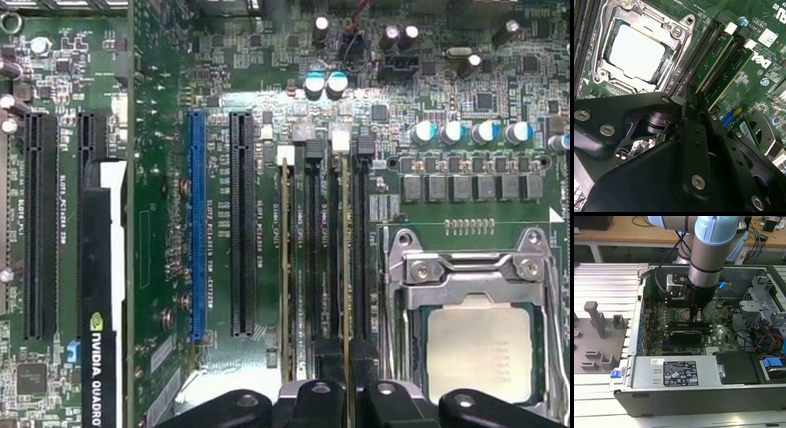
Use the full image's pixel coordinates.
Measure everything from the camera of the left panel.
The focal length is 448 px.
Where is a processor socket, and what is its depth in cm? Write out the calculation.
Pixel: (480, 348)
Endpoints: (428, 348), (532, 348)
Size in the image = 532 - 428 = 104 px
Physical size ~ 4.3 cm
Depth = focal length * physical size / size in the image = 448 * 4.3 / 104 = 18.5 cm
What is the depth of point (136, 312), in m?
0.12
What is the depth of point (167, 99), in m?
0.14
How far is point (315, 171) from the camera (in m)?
0.18
